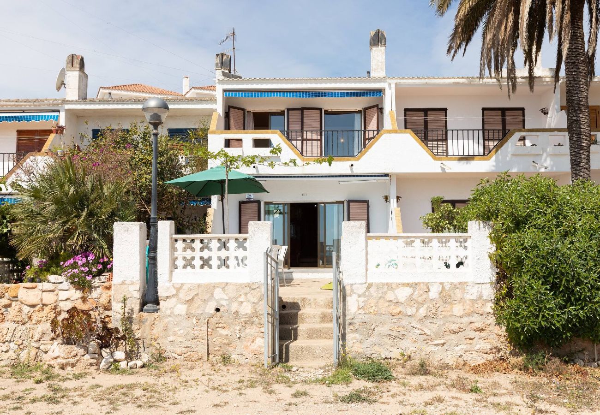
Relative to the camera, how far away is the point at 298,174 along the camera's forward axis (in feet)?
50.4

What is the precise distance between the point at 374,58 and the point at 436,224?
284 inches

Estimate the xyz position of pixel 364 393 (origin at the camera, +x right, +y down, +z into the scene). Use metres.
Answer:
(0.94, 2.71, 7.13)

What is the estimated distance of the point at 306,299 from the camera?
941 centimetres

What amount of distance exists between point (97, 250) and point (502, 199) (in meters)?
7.39

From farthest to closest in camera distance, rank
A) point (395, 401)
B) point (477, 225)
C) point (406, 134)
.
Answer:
point (406, 134) → point (477, 225) → point (395, 401)

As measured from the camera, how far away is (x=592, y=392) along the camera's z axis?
7250 millimetres

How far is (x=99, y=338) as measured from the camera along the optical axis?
27.4ft

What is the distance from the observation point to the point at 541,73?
1645cm

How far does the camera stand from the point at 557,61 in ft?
45.6

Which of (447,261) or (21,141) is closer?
(447,261)

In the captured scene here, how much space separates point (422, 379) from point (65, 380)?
5.63m

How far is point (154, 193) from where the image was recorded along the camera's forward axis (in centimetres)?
906

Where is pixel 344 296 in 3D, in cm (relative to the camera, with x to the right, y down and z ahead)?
(79, 158, 862)

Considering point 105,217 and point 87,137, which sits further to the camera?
point 87,137

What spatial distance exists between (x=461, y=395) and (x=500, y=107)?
12.8m

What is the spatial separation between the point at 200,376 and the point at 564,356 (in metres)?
6.16

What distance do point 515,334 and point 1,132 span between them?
1932cm

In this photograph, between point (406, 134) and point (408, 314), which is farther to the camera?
point (406, 134)

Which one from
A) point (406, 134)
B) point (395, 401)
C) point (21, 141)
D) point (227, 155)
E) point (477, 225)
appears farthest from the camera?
point (21, 141)

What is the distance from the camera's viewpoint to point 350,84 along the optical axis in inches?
631

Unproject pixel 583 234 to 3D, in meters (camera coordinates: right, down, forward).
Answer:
(4.52, 0.43, 7.79)

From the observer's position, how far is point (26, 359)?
28.0 ft
